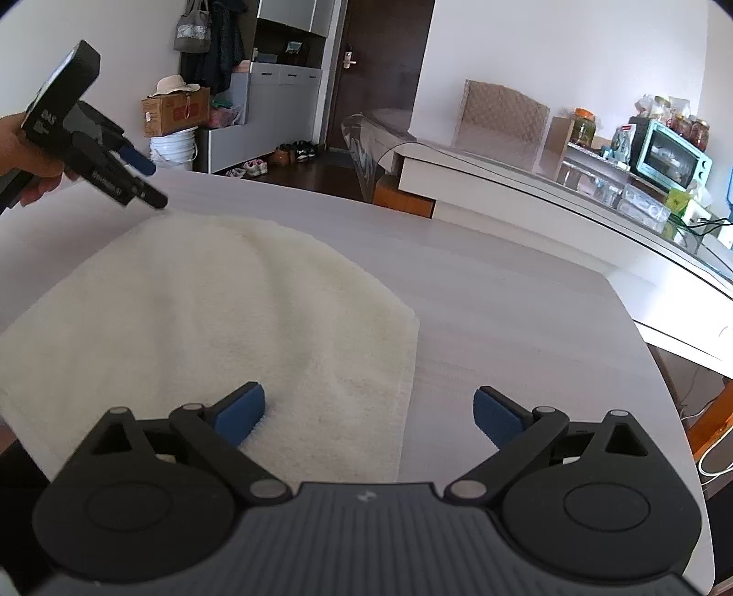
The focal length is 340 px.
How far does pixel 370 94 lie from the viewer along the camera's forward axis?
2.883m

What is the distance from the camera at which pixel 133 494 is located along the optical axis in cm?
4.8

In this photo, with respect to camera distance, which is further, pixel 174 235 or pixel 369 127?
pixel 369 127

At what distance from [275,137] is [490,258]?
9.076ft

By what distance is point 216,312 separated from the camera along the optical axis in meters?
0.199

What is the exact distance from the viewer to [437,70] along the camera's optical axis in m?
1.415

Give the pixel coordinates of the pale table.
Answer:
(504, 312)

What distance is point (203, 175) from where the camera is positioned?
0.432m

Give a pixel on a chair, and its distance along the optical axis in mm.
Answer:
(501, 117), 1310 mm

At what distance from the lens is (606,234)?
1.060 feet

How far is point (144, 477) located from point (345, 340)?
0.502 ft

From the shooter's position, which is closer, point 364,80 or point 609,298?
point 609,298

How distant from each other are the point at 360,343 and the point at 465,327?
7.9 cm

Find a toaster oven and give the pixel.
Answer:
[669,153]

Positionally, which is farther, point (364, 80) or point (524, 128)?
point (364, 80)

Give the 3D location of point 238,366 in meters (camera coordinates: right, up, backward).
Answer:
(-0.067, -0.030, -0.171)

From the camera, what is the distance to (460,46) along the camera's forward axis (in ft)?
4.276

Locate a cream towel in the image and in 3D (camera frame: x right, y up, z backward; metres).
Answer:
(220, 316), at (-0.090, -0.003, -0.198)

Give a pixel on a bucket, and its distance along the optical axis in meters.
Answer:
(171,146), 1.615 meters

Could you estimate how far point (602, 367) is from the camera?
215 millimetres

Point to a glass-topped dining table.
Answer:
(572,183)

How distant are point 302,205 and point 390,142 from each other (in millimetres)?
128

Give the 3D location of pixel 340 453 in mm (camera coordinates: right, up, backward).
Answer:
(-11, -63, -141)
